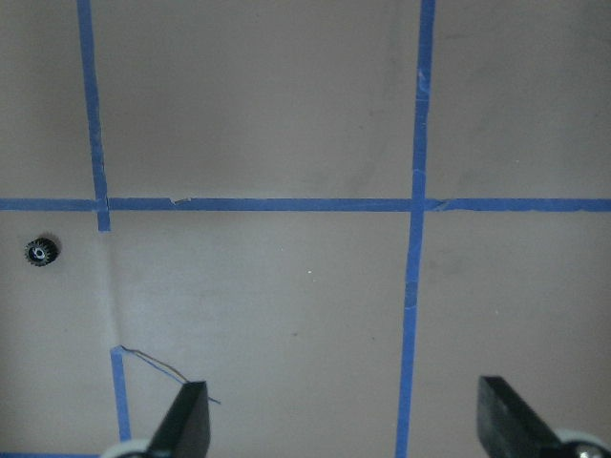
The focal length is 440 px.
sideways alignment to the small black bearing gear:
227 millimeters to the left
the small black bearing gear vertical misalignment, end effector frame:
22 millimeters up
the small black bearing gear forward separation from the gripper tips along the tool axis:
198 millimeters
